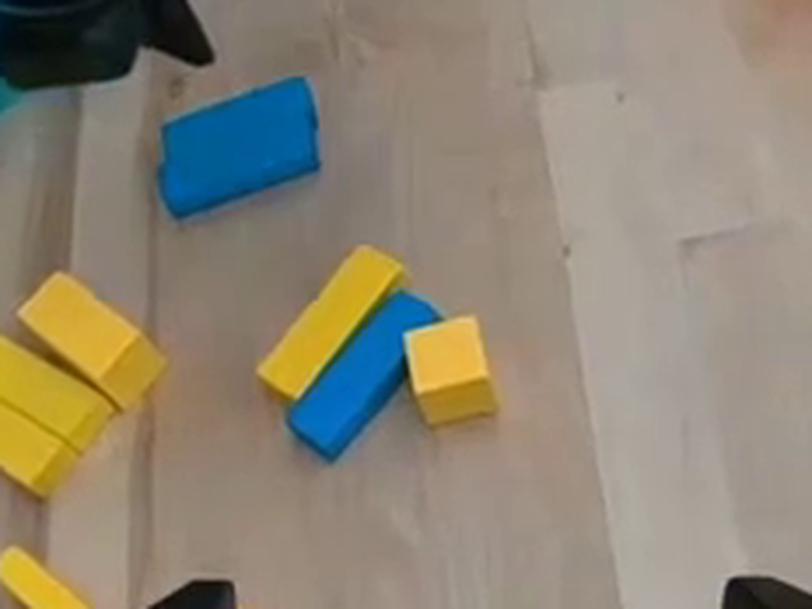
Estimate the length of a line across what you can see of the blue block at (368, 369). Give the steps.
Real size ≈ 7.9 cm
Opposite edges: (307, 444), (425, 301)
Size in the image = √((425 − 307)² + (444 − 301)²) = 185 px
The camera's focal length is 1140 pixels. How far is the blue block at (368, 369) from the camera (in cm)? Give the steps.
Depth = focal length × real size / size in the image = 1140 × 7.9 / 185 = 48.7 cm
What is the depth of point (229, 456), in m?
0.48
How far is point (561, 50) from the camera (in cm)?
53.6
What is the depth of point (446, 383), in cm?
44.1
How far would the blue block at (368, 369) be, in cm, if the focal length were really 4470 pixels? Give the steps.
Depth = focal length × real size / size in the image = 4470 × 7.9 / 185 = 190.9 cm
